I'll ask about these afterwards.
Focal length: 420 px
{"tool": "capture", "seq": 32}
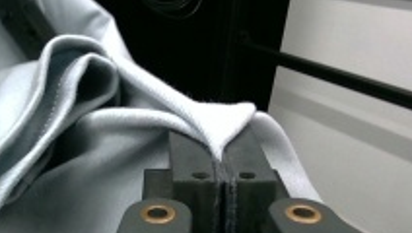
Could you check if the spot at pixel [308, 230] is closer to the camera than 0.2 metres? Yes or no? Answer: Yes
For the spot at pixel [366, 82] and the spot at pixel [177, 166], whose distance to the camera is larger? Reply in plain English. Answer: Seen from the camera, of the spot at pixel [366, 82] and the spot at pixel [177, 166] the further one is the spot at pixel [366, 82].
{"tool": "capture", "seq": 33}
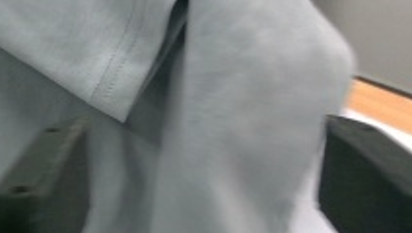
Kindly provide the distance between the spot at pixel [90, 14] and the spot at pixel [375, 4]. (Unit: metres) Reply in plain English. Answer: The real-world distance between the spot at pixel [90, 14] and the spot at pixel [375, 4] is approximately 1.50 metres.
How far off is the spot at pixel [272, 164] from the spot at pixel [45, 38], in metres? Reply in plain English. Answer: Measured in 3D, the distance from the spot at pixel [45, 38] to the spot at pixel [272, 164] is 0.12 metres.
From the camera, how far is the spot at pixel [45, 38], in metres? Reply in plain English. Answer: The distance between the camera and the spot at pixel [45, 38] comes out to 0.18 metres.
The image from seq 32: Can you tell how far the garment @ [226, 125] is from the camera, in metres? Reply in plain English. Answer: The camera sees the garment @ [226, 125] at a depth of 0.11 metres.
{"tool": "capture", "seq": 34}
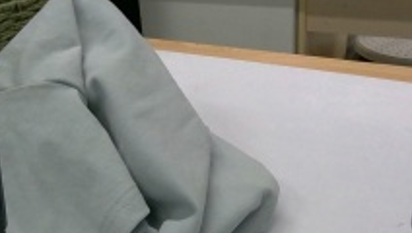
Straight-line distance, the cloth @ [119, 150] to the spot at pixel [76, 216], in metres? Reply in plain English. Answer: The cloth @ [119, 150] and the spot at pixel [76, 216] sit about 0.04 metres from each other.
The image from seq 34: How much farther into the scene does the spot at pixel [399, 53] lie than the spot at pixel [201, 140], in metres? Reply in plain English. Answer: The difference in camera distance, the spot at pixel [399, 53] minus the spot at pixel [201, 140], is 1.53 metres.
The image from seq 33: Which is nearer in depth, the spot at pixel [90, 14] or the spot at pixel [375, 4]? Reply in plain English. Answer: The spot at pixel [90, 14] and the spot at pixel [375, 4] differ in depth, and the closer of them is the spot at pixel [90, 14].
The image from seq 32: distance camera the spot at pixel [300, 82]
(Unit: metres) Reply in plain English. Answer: The distance between the camera and the spot at pixel [300, 82] comes out to 1.69 metres.
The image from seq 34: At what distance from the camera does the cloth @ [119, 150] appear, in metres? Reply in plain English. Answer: Looking through the camera, the cloth @ [119, 150] is about 0.24 metres away.
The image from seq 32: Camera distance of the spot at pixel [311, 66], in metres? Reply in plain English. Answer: The spot at pixel [311, 66] sits 1.30 metres from the camera.
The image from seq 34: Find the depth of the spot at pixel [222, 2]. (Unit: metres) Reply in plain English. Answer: The spot at pixel [222, 2] sits 1.68 metres from the camera.
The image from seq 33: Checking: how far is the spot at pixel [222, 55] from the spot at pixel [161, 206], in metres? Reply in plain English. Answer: The segment joining the spot at pixel [222, 55] and the spot at pixel [161, 206] has a length of 0.08 metres.
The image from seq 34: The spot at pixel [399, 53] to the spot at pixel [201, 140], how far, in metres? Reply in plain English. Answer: Going straight from the spot at pixel [399, 53] to the spot at pixel [201, 140] covers 1.74 metres.
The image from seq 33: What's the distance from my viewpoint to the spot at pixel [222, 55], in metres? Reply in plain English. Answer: The distance from the camera to the spot at pixel [222, 55] is 0.18 metres.
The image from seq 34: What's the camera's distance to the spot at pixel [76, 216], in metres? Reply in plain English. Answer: The camera sees the spot at pixel [76, 216] at a depth of 0.23 metres.
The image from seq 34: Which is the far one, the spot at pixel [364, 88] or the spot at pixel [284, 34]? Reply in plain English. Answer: Between the spot at pixel [364, 88] and the spot at pixel [284, 34], the more distant from the lens is the spot at pixel [284, 34].
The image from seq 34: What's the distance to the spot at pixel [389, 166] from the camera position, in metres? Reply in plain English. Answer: The spot at pixel [389, 166] is at a depth of 0.32 metres.
